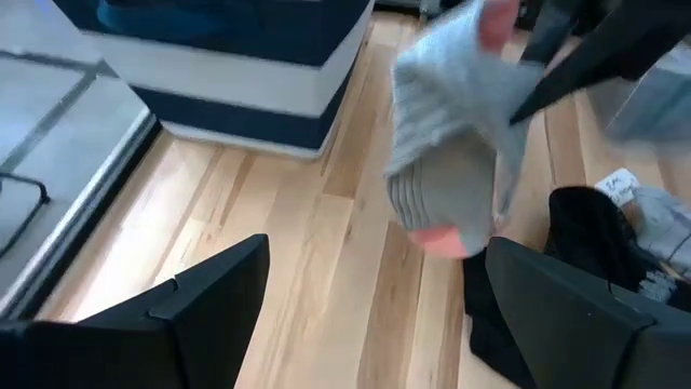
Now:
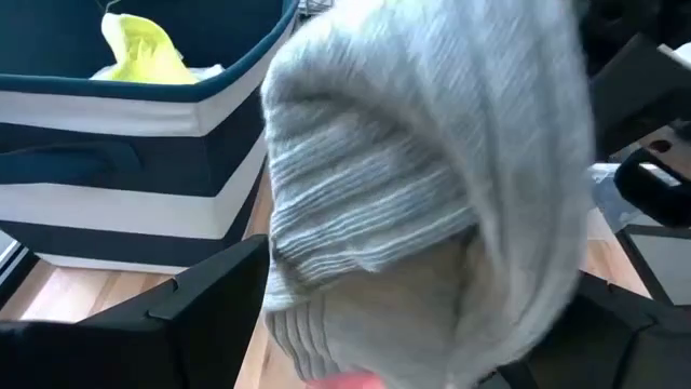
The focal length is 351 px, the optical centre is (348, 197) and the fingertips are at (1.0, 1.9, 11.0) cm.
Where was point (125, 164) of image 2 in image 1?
[246, 25]
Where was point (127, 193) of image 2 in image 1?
[241, 59]
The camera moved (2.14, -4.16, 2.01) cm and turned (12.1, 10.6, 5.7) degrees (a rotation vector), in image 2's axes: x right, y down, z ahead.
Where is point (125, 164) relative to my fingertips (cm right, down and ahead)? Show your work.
In image 1: (246, 25)
Lens distortion: small
With the camera's turn undone = (246, 25) rotated by (-12.1, -10.6, -5.7) degrees = (168, 114)
Parallax in y = 114 - 164 = -50 px
Pixels from centre = 114 - 197 = -83 px
Depth = (focal length · move down - pixels from centre · move ahead) / parallax = (351 · (-4.16) - (-83) · 2.01) / (-50) = (-1460.16 - (-166.83)) / (-50) = -1293.33 / (-50) = 25.9 cm
Right of the camera = (x - centre x) · depth / focal length = (125 - 348) · 25.9 / 351 = -16.5 cm
Down from the camera = (y - centre y) · depth / focal length = (164 - 197) · 25.9 / 351 = -2.4 cm
From the fingertips = (right, down, depth) - fingertips = (-16.5, -2.4, 25.9) - (1.0, 1.9, 11.0) = (-17.5, -4.3, 14.9) cm
Between the fingers? no
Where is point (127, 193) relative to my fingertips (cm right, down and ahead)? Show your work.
In image 1: (241, 59)
Lens distortion: small
With the camera's turn undone = (241, 59) rotated by (-12.1, -10.6, -5.7) degrees = (163, 146)
Parallax in y = 146 - 193 = -47 px
Pixels from centre = 146 - 197 = -51 px
Depth = (focal length · move down - pixels from centre · move ahead) / parallax = (351 · (-4.16) - (-51) · 2.01) / (-47) = (-1460.16 - (-102.51)) / (-47) = -1357.65 / (-47) = 28.9 cm
Right of the camera = (x - centre x) · depth / focal length = (127 - 348) · 28.9 / 351 = -18.2 cm
Down from the camera = (y - centre y) · depth / focal length = (193 - 197) · 28.9 / 351 = -0.3 cm
From the fingertips = (right, down, depth) - fingertips = (-18.2, -0.3, 28.9) - (1.0, 1.9, 11.0) = (-19.2, -2.2, 17.9) cm
Between the fingers? no
